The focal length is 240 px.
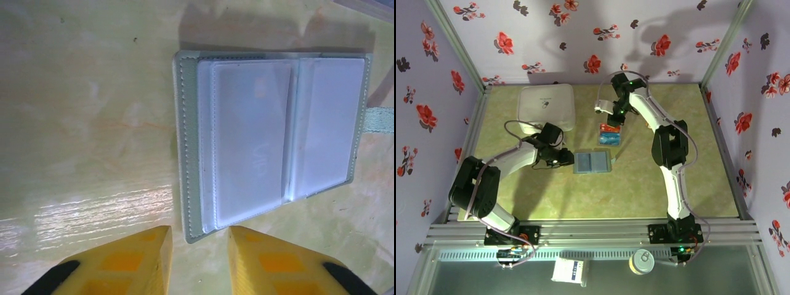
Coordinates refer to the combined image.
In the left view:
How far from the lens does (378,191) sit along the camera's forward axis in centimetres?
24.3

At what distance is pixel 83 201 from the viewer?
11.4cm

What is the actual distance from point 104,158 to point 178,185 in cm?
4.3

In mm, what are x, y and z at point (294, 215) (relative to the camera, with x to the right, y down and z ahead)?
(77, 54, 190)

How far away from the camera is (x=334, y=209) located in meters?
0.214

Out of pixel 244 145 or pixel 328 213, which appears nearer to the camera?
pixel 244 145

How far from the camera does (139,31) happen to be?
0.350 feet

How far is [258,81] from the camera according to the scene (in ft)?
0.429

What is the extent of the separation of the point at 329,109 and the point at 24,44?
172 mm

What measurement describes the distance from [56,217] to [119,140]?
0.148 ft

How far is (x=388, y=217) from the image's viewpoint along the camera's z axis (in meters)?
0.268

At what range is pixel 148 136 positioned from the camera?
0.395 feet

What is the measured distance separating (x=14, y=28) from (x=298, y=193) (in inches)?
7.04

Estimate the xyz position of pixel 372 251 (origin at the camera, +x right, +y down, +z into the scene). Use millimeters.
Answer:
(199, 118, 272)

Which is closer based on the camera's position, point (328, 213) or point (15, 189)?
point (15, 189)

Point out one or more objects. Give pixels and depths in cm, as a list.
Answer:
- flat grey-blue two-panel card holder (271, 141): 14.6 cm

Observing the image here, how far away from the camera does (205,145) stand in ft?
0.424

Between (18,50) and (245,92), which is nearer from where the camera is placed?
(18,50)
